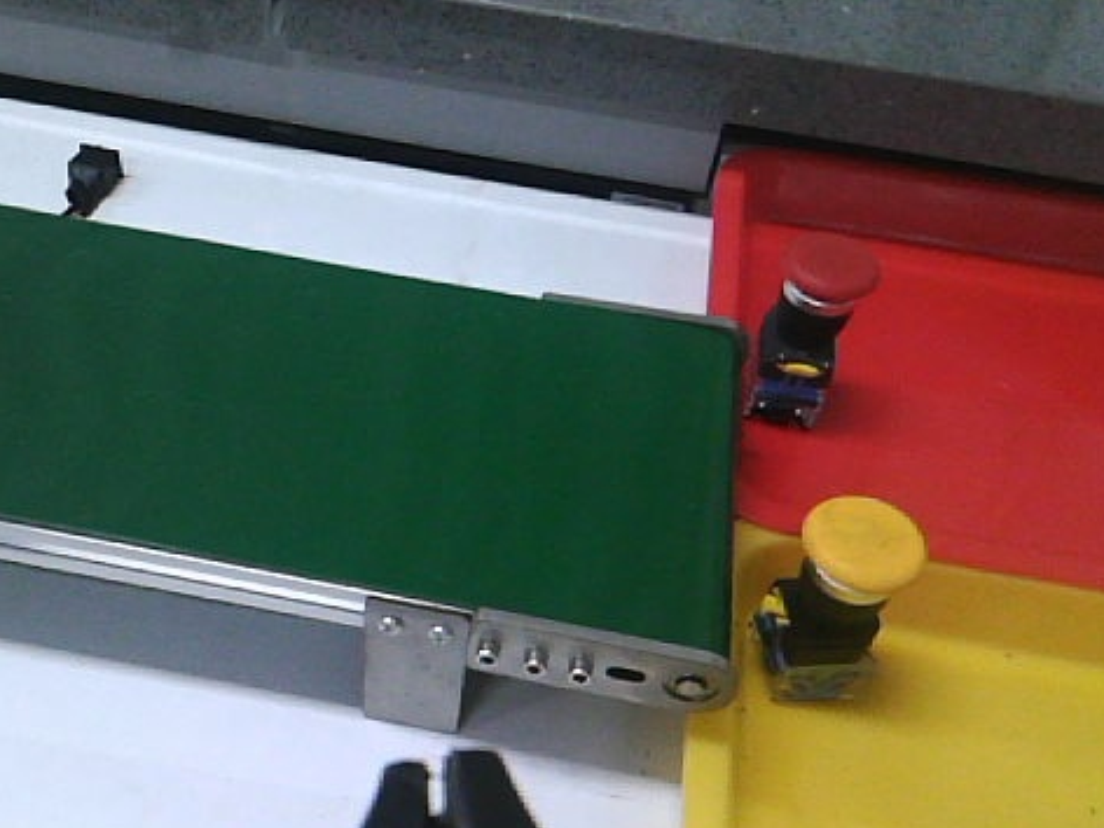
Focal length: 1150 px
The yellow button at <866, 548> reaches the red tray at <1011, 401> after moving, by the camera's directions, 12.2 centimeters right, 6.3 centimeters up and 15.6 centimeters forward.
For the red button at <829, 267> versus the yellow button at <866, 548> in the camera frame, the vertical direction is up.
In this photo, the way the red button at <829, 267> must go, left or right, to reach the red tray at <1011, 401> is right.
